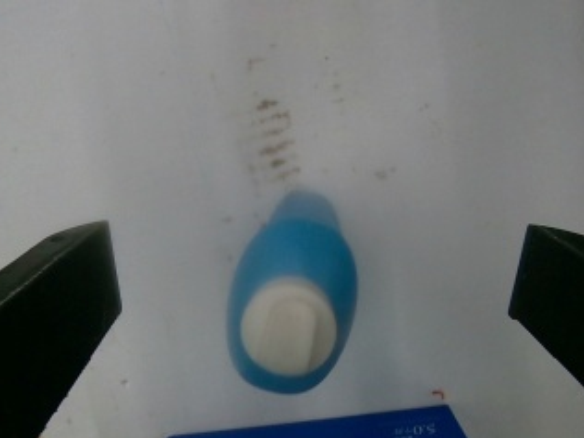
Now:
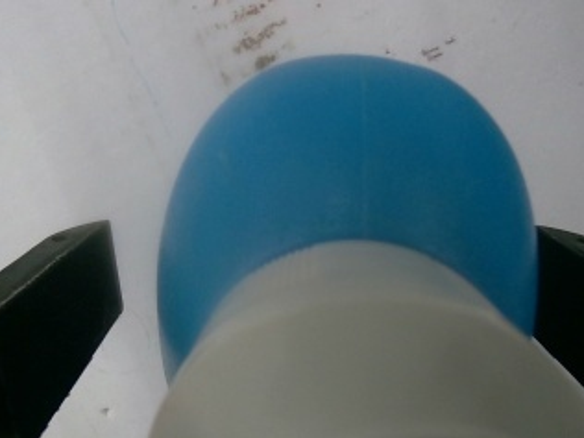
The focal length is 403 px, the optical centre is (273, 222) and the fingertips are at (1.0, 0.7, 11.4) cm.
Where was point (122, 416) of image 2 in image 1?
[137, 389]
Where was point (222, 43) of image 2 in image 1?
[253, 148]
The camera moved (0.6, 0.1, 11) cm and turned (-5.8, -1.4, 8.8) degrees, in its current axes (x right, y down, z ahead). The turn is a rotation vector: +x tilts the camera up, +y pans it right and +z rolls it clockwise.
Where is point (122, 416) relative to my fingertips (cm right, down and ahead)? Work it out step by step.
Match in image 1: (137, 389)
Lens distortion: small
Without the rotation = (137, 389) rotated by (5.8, 1.4, -8.8) degrees = (176, 359)
Disparity in y = 359 - 416 = -57 px
Pixels from centre = 359 - 222 = 137 px
Depth = (focal length * move down - pixels from centre * move ahead) / disparity = (403 * 0.1 - 137 * 11) / (-57) = (40.3 - 1507) / (-57) = -1466.7 / (-57) = 25.7 cm
Right of the camera ~ -9.8 cm
Down from the camera ~ 12.6 cm
From the fingertips = (right, down, depth) - fingertips = (-9.8, 12.6, 25.7) - (1.0, 0.7, 11.4) = (-10.8, 11.9, 14.3) cm
Between the fingers? no
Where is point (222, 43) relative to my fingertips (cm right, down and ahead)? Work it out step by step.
Match in image 1: (253, 148)
Lens distortion: small
Without the rotation = (253, 148) rotated by (5.8, 1.4, -8.8) degrees = (248, 108)
Disparity in y = 108 - 43 = 65 px
Pixels from centre = 108 - 222 = -114 px
Depth = (focal length * move down - pixels from centre * move ahead) / disparity = (403 * 0.1 - (-114) * 11) / 65 = (40.3 - (-1254)) / 65 = 1294.3 / 65 = 19.9 cm
Right of the camera = (x - centre x) * depth / focal length = (222 - 273) * 19.9 / 403 = -2.5 cm
Down from the camera = (y - centre y) * depth / focal length = (43 - 222) * 19.9 / 403 = -8.8 cm
From the fingertips = (right, down, depth) - fingertips = (-2.5, -8.8, 19.9) - (1.0, 0.7, 11.4) = (-3.5, -9.5, 8.5) cm
Between the fingers? no
